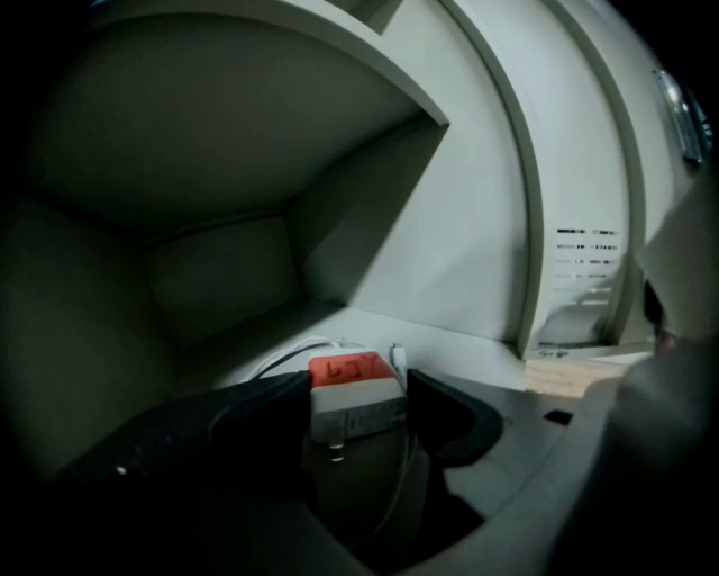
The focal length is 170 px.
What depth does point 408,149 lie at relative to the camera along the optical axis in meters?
0.128

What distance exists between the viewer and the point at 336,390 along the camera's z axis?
8.1 cm

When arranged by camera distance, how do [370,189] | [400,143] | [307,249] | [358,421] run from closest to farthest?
1. [358,421]
2. [400,143]
3. [370,189]
4. [307,249]

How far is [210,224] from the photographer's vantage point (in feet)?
0.790

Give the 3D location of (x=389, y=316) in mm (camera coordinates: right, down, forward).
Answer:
(42, 39, 228)

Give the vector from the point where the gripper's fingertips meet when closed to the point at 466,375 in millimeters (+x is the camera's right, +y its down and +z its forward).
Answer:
(79, 17, 5)

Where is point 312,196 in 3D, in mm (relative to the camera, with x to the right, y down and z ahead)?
(-75, -150, 254)

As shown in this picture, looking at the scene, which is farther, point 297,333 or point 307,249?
point 307,249

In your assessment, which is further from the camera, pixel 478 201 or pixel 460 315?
pixel 460 315

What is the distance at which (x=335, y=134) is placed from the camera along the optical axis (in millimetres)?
120

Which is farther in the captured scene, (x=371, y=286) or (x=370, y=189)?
(x=371, y=286)

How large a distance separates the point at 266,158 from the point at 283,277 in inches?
10.95

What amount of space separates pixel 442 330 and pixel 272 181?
27.8cm

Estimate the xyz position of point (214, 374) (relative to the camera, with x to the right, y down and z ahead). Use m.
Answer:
(-0.189, 0.113, 0.168)

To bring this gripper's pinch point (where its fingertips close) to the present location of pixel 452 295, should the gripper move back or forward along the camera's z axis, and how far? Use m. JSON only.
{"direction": "forward", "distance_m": 0.042}

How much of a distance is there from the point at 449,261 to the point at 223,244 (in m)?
0.374

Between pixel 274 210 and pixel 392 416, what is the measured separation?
38.6 cm

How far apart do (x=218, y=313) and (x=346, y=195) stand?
0.323 m

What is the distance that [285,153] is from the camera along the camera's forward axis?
0.428 feet

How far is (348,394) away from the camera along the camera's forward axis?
8.0 cm

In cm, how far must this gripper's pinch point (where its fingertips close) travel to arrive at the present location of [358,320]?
13.1

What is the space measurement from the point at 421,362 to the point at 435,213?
13.5cm

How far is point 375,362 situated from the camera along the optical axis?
0.100 meters

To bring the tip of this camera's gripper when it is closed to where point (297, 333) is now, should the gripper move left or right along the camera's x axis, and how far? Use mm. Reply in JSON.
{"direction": "left", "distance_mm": 99}

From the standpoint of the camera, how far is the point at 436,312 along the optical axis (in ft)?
0.563

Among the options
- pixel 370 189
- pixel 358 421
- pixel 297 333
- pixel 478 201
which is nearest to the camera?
pixel 358 421

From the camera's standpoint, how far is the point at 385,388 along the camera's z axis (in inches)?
3.31
